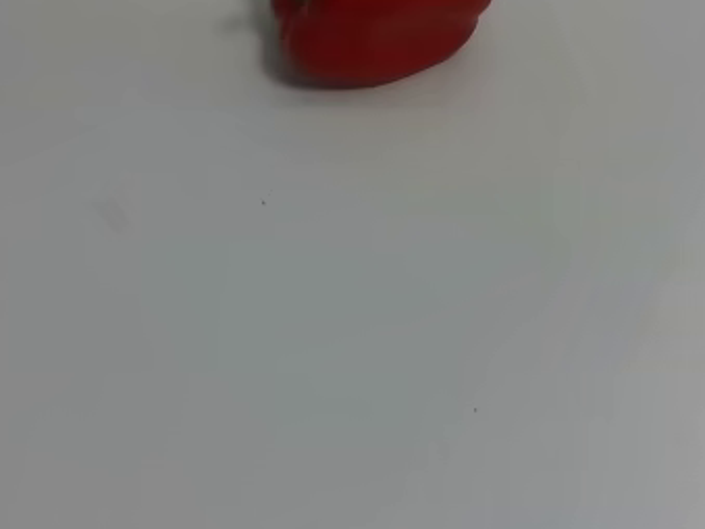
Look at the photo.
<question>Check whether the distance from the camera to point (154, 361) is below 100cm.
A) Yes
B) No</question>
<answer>A</answer>
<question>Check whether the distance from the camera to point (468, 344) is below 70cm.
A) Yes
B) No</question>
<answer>A</answer>
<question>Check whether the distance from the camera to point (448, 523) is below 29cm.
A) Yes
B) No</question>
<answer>B</answer>
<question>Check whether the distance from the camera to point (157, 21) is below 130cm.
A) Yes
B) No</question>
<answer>A</answer>
